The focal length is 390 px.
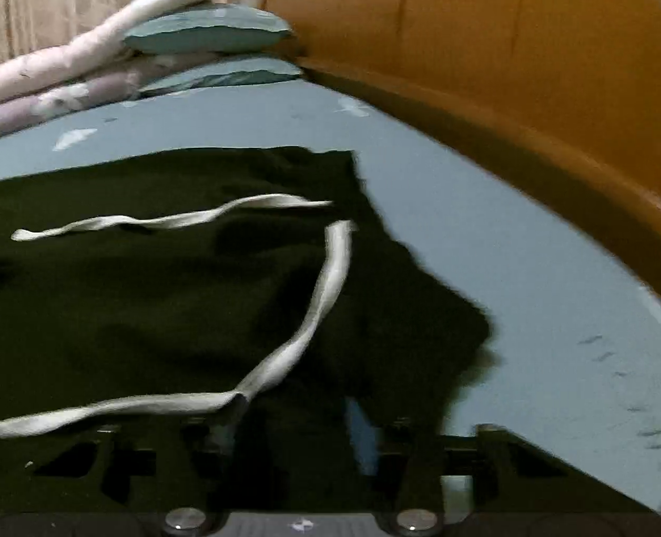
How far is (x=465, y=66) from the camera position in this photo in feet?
1.437

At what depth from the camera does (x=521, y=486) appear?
59mm

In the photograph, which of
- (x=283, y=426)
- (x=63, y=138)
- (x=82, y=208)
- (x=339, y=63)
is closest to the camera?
(x=283, y=426)

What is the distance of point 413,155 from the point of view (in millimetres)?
443

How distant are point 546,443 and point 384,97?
1.899ft

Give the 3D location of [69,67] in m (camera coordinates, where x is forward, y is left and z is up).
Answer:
(0.741, 0.644, 0.543)

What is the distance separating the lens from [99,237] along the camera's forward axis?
24.4cm

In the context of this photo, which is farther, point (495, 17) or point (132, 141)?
point (132, 141)

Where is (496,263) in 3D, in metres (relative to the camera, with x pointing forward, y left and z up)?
(0.263, -0.119, 0.006)

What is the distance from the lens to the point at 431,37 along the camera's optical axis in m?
0.488

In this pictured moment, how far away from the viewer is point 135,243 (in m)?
0.230

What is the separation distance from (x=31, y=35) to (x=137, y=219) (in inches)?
96.75

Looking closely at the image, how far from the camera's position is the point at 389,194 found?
0.345 m

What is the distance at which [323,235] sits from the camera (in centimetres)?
22.5

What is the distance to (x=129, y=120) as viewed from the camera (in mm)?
615

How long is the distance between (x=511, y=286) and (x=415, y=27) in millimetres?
476

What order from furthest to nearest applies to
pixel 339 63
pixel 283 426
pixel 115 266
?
pixel 339 63 → pixel 115 266 → pixel 283 426

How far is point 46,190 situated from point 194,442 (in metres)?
0.415

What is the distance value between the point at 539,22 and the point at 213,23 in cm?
77.9

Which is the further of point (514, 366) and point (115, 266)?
point (115, 266)

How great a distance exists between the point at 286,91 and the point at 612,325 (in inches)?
29.58

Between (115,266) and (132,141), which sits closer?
(115,266)

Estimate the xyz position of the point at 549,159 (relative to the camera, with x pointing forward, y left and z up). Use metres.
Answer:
(0.328, -0.211, 0.110)
